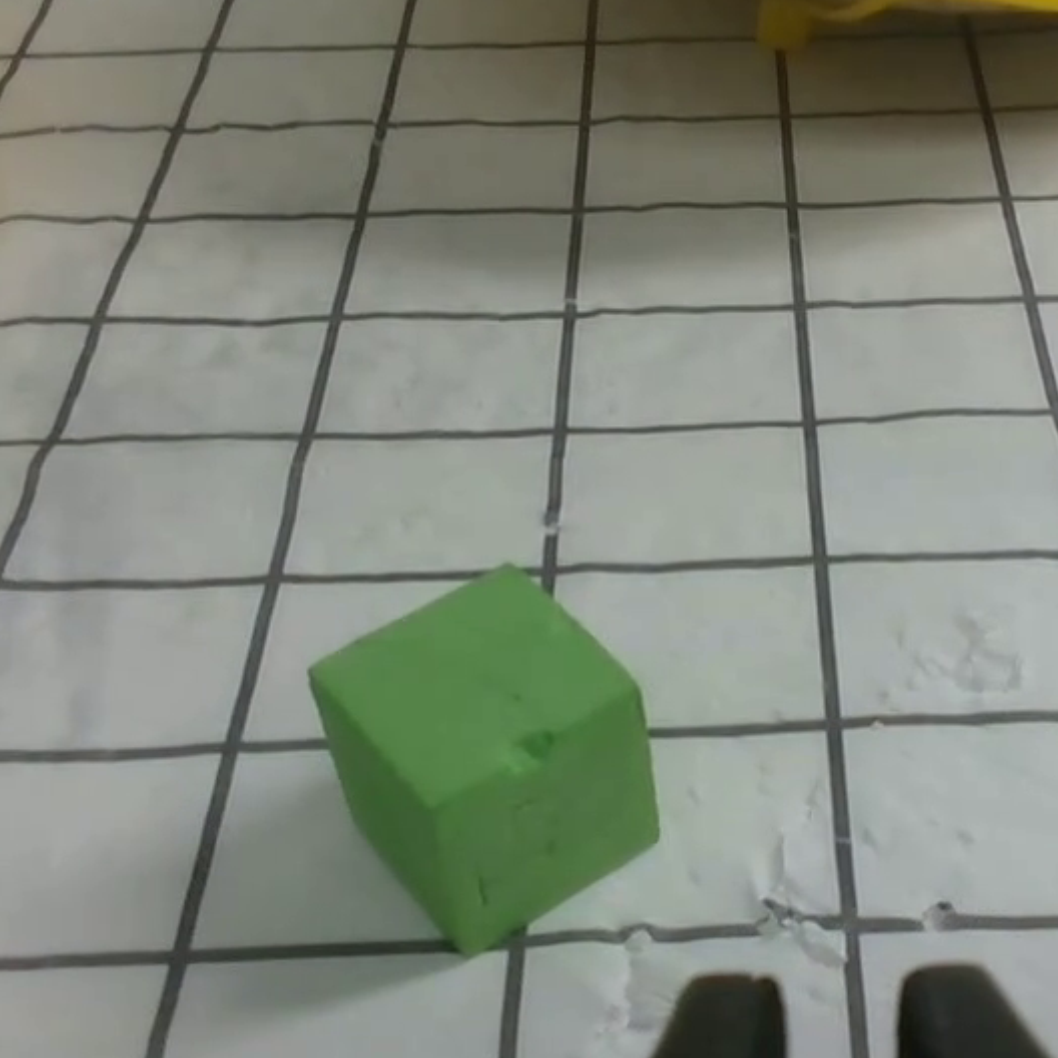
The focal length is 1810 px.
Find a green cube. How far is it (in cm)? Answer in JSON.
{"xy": [487, 754], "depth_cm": 24.2}
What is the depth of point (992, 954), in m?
0.260
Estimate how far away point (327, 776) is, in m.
0.287
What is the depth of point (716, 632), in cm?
30.8
